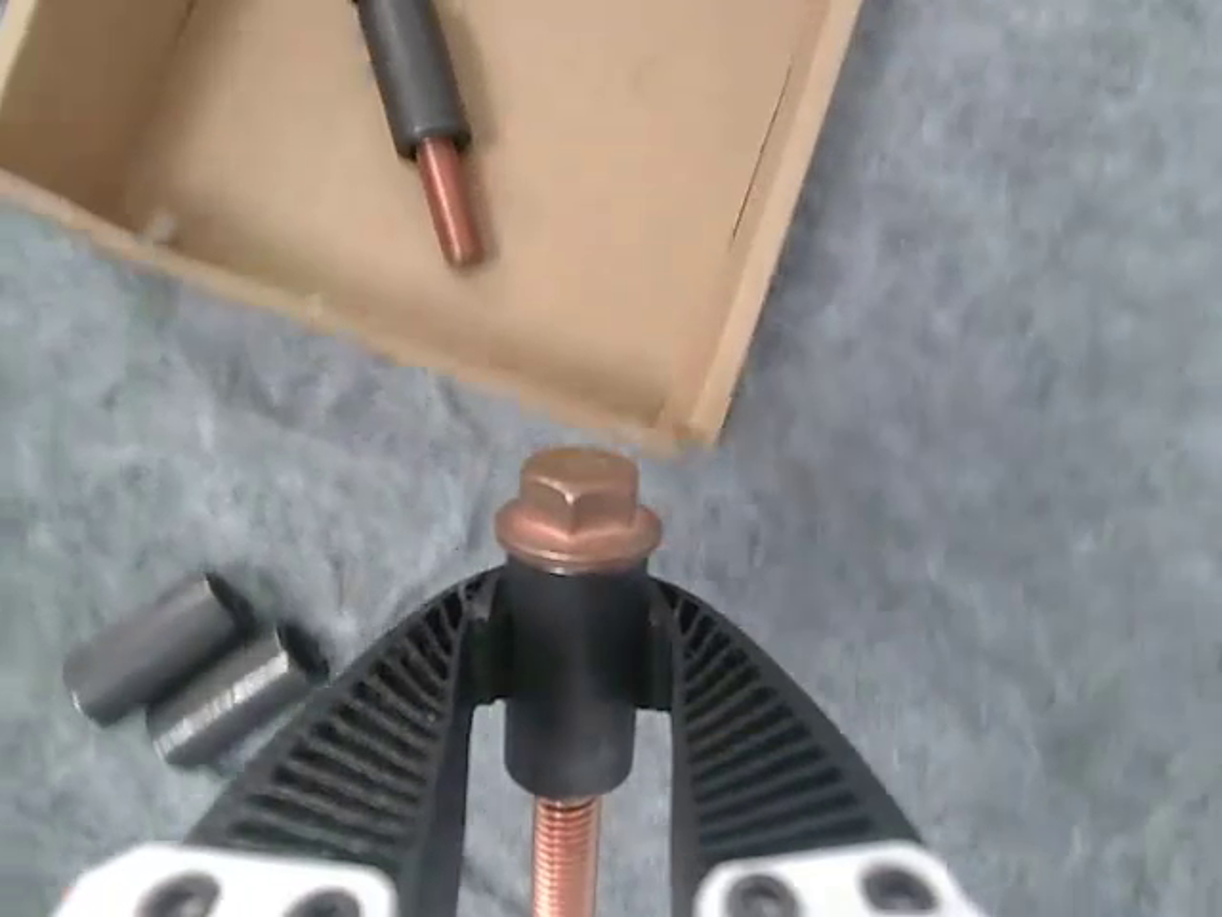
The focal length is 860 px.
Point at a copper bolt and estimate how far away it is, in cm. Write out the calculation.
Position in the image: (440, 161)
Edges: (433, 139), (467, 264)
Apparent size = sqrt((467 - 433)^2 + (264 - 139)^2) = 130 px
True size ≈ 3.2 cm
Distance = focal length * true size / apparent size = 860 * 3.2 / 130 = 21.2 cm
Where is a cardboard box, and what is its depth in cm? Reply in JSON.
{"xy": [201, 134], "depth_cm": 23.6}
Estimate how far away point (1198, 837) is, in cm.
22.9
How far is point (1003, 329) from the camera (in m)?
0.24
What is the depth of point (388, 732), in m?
0.09
